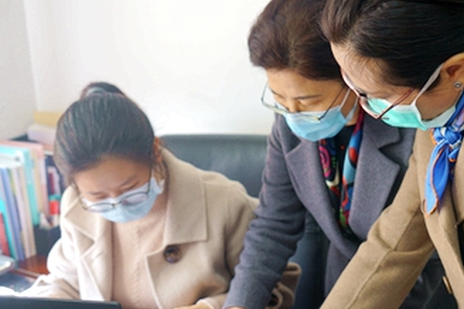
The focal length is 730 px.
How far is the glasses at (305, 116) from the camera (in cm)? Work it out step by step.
Edges: (260, 99), (341, 109)
Physical span ≈ 14.3 cm
Span in pixels = √((341 − 260)² + (109 − 99)²) = 82 px
Depth = focal length × physical span ÷ span in pixels = 730 × 14.3 ÷ 82 = 127.3 cm
